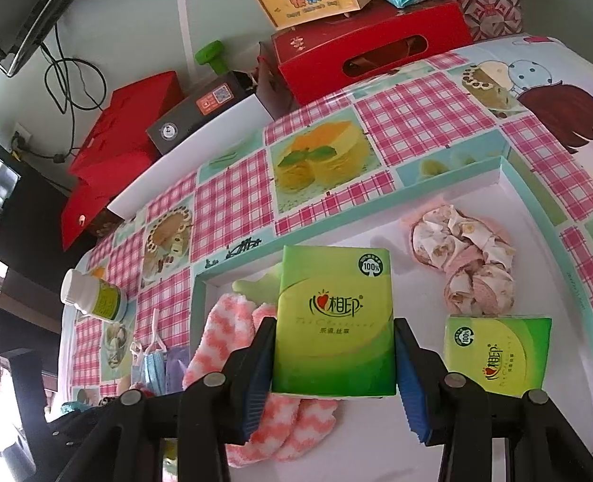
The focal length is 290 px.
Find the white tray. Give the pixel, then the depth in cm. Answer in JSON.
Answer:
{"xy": [511, 179], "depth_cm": 16.9}

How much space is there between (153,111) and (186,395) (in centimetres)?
58.2

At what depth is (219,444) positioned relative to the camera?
0.06 metres

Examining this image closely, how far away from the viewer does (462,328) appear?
0.434 feet

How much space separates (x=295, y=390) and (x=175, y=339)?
24.4 centimetres

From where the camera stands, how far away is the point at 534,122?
0.19 metres

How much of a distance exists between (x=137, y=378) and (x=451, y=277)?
323 mm

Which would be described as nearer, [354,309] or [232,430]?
[232,430]

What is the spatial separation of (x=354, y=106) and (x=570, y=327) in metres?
0.32

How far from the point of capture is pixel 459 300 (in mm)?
154

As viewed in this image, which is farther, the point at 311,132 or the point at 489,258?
the point at 311,132

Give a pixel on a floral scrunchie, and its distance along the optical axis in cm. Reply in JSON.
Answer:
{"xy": [466, 267], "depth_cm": 15.9}

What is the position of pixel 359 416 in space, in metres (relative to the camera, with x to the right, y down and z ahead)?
(0.039, 0.118, 0.167)

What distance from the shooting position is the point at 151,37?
514 millimetres

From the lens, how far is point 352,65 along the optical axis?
1.306 ft

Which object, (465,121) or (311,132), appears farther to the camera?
(311,132)

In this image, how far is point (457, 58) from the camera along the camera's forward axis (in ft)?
0.93

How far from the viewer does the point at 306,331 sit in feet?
0.34

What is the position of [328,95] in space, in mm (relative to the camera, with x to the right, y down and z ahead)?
(40, -197, 359)

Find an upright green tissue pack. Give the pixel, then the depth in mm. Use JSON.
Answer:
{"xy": [335, 324], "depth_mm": 105}
